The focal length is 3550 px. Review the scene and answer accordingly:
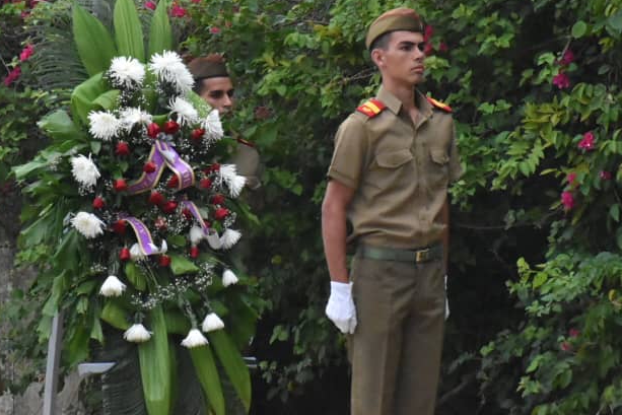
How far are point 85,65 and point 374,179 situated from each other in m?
1.41

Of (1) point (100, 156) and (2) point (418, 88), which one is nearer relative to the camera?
(1) point (100, 156)

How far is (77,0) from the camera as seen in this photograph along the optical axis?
14.8 meters

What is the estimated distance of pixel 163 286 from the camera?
1379 cm

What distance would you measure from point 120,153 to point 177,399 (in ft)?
3.26

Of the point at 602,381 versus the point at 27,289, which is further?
the point at 27,289

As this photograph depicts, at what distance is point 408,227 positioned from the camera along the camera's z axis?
13142 mm

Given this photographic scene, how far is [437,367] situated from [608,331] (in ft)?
2.29

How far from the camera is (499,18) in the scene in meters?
14.9

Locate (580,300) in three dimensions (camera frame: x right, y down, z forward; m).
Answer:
(1.06, 0.37, 13.94)

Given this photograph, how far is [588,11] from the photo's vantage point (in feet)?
45.0

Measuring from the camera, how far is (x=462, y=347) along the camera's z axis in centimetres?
1664

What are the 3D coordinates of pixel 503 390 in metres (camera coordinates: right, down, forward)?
(0.86, 0.81, 15.80)

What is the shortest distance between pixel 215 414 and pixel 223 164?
1026 mm

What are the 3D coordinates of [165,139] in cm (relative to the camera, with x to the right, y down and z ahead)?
(-56, -26, 1380)

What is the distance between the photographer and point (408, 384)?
1341 cm

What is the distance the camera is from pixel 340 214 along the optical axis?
13261 mm

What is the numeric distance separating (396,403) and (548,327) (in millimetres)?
1149

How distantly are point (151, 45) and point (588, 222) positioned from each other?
6.20 ft

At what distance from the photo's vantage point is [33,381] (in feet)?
60.1

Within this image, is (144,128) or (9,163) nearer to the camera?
(144,128)
